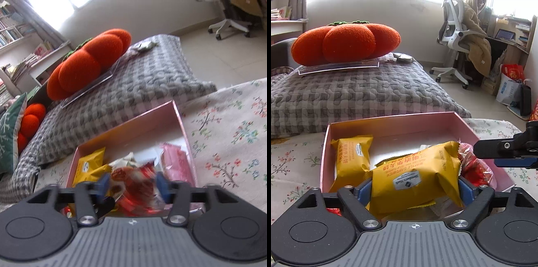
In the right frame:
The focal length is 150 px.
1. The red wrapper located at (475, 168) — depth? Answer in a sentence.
Measured from the camera, the red wrapper located at (475, 168) is 17.9 cm away.
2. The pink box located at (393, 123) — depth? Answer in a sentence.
Measured from the camera, the pink box located at (393, 123) is 27.9 cm away.
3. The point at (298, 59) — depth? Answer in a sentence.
Measured from the camera, the point at (298, 59) is 30.9 cm away.
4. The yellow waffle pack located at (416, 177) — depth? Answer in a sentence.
Measured from the camera, the yellow waffle pack located at (416, 177) is 11.5 cm away.
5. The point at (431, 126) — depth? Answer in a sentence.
Measured from the camera, the point at (431, 126) is 30.7 cm away.
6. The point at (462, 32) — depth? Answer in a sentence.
Measured from the camera, the point at (462, 32) is 117.3 cm away.
